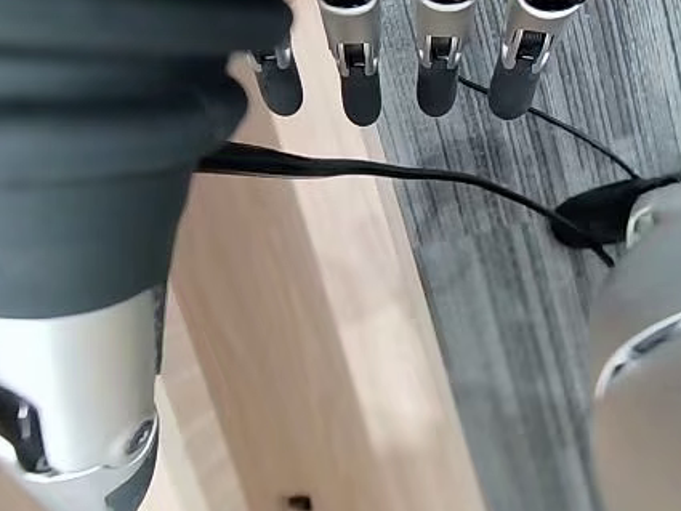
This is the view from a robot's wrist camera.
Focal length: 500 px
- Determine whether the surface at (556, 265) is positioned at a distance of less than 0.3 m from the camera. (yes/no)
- no
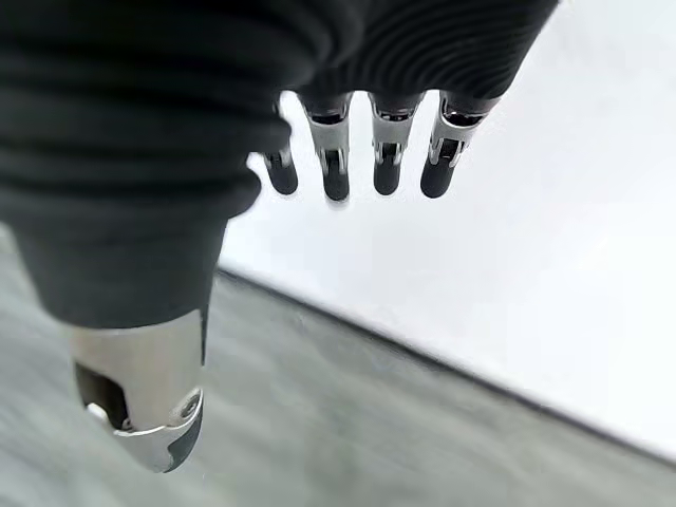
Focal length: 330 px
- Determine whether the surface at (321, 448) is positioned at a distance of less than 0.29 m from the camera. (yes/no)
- no
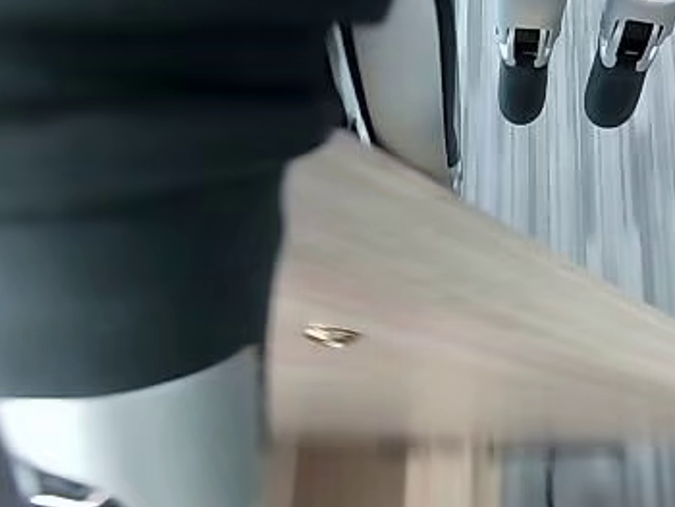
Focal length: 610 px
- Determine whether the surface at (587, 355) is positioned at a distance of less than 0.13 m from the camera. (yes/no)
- no
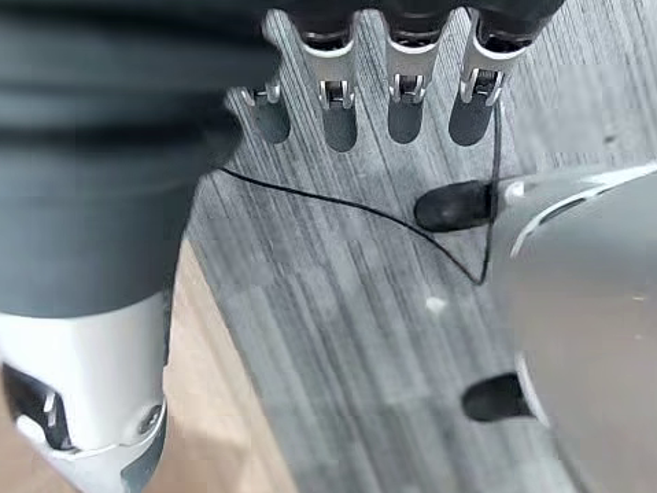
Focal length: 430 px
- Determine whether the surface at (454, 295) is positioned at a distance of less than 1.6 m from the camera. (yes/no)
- yes
